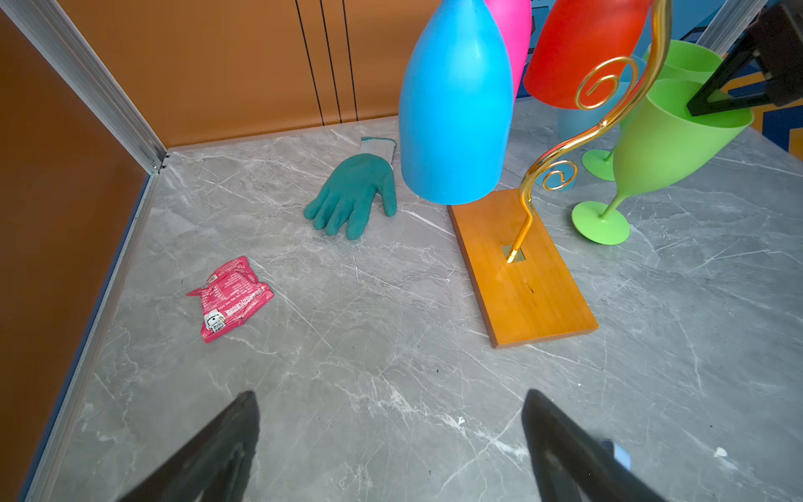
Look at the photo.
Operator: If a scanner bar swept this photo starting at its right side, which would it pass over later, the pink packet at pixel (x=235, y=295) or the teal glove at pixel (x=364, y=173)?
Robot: The pink packet.
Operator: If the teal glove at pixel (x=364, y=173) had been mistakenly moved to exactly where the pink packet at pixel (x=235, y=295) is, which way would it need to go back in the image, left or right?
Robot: Right.
